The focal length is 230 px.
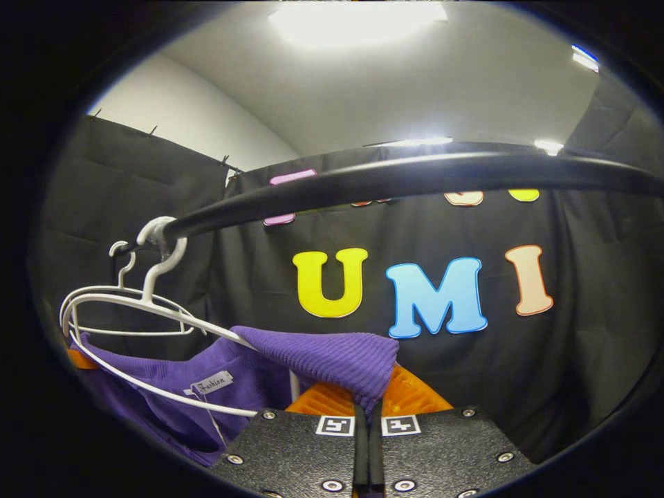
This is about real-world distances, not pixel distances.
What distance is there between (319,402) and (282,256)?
102.2 centimetres

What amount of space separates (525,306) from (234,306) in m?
1.305

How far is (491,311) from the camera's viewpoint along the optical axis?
648 millimetres

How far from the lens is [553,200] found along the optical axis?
25.89 inches

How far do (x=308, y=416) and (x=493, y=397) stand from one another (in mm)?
954

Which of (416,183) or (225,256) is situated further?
(225,256)

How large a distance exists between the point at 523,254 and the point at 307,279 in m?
0.960

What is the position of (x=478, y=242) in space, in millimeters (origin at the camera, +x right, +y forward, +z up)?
(600, 773, 35)

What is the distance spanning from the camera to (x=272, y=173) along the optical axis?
1316 mm

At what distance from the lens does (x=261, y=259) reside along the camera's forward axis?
3.605ft

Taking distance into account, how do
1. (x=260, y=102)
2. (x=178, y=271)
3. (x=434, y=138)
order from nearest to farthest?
(x=178, y=271) < (x=260, y=102) < (x=434, y=138)

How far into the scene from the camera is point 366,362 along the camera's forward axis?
0.100 m

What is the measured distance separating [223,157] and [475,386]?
86.31 inches

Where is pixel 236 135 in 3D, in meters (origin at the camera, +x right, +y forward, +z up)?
(-1.114, 1.997, 1.405)

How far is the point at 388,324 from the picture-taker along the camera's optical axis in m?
0.782

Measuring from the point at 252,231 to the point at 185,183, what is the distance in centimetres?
61.0

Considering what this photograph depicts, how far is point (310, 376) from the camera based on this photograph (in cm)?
10.1

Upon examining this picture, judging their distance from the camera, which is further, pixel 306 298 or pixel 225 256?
pixel 225 256

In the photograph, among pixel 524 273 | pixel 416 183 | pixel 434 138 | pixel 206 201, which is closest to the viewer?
pixel 416 183

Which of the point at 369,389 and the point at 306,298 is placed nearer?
the point at 369,389

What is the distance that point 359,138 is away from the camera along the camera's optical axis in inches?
119.63

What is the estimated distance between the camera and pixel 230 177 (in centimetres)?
146.4

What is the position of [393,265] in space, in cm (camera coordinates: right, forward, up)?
(24.8, 87.3, -7.8)
